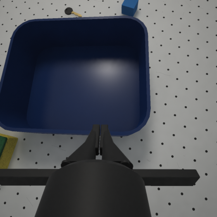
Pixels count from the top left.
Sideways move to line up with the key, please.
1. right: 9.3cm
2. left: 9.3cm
2
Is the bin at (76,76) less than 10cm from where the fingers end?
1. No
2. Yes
1
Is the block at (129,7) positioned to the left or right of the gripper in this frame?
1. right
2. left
1
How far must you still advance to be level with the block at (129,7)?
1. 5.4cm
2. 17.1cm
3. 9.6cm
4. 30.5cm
4
